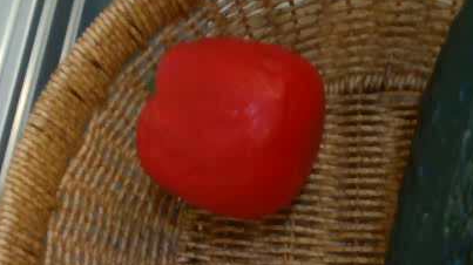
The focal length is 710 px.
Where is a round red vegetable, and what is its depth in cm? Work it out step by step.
Location: (229, 123)
Edge pixels: (201, 208), (262, 43)
Apparent span = √((262 - 201)² + (208 - 43)²) = 176 px
Actual span ≈ 6.9 cm
Distance from the camera = focal length × actual span / apparent span = 710 × 6.9 / 176 = 27.8 cm
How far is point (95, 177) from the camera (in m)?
0.30
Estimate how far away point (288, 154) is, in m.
0.27
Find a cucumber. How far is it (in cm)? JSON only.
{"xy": [465, 182], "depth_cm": 22.4}
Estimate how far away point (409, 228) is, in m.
0.23
